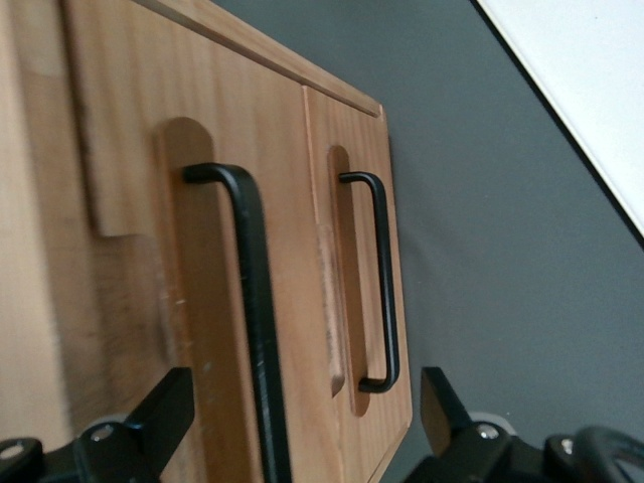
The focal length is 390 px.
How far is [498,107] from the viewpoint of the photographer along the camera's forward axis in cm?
35.0

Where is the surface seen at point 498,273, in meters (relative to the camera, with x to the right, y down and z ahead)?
(0.164, 0.030, 0.369)

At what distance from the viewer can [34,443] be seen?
0.309ft

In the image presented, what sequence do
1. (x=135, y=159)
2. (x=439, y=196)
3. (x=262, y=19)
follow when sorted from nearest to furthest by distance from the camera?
(x=135, y=159), (x=439, y=196), (x=262, y=19)

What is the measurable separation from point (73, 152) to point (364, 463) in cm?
30.0

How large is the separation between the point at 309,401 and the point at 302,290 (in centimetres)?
7.1

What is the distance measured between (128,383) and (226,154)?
4.34 inches

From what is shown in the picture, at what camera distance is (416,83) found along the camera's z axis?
1.253 feet

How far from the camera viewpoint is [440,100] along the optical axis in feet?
1.225

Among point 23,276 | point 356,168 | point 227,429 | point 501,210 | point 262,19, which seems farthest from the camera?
point 262,19

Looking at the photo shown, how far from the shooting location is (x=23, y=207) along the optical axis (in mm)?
117

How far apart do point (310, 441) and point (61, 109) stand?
0.718 ft

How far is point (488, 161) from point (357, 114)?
0.430 ft

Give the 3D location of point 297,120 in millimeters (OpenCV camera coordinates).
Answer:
(-19, -79, 251)

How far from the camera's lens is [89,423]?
0.415ft

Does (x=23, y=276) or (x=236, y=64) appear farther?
(x=236, y=64)

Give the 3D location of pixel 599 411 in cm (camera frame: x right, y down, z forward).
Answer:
(24.3, 15.1, 34.3)

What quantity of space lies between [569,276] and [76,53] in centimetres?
37.9

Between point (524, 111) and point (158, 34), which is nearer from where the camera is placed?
point (158, 34)

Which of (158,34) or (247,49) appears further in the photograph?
(247,49)

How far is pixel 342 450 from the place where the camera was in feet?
0.913

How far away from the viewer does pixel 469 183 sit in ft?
1.218

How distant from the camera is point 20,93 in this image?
115mm
